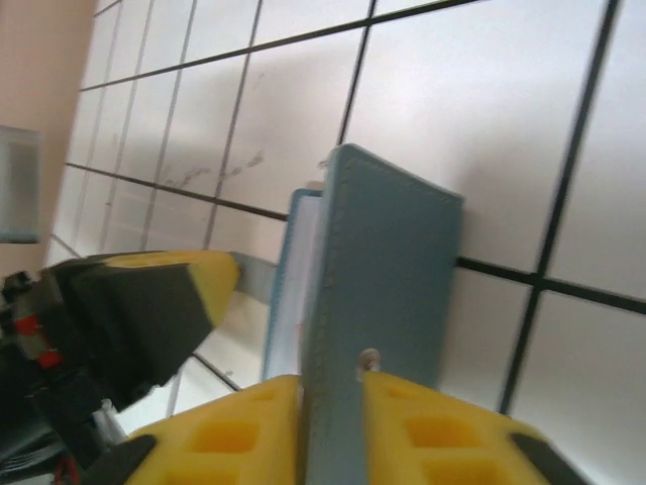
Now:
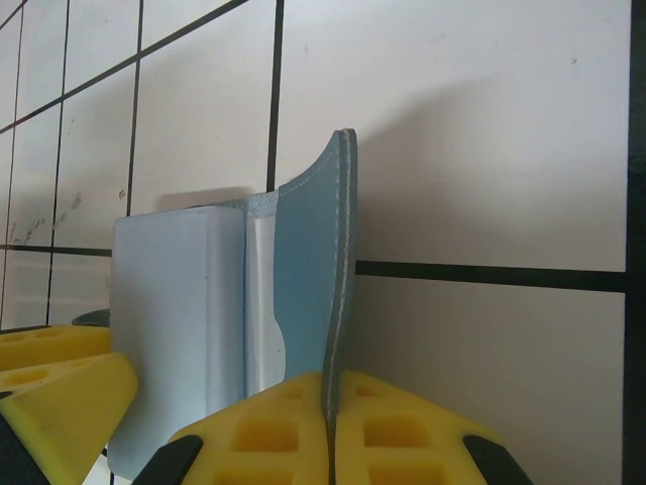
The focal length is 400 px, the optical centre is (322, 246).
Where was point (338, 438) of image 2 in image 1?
on the gripper
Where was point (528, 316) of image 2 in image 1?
out of view
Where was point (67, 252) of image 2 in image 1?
[235, 207]
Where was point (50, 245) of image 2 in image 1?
[214, 195]
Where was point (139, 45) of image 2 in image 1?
[369, 12]
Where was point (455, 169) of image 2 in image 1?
out of view
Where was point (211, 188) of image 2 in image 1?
[458, 183]
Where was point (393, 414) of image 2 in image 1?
on the gripper
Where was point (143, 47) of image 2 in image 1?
[375, 16]
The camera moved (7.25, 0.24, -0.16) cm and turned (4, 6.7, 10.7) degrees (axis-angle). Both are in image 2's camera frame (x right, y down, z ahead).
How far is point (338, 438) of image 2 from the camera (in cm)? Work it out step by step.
Match in image 1: it moves with the camera, so can't triangulate
Depth ~ 6.3 cm
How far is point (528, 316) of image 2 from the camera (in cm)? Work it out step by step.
Match in image 1: out of view, so can't triangulate
Depth ~ 8.6 cm
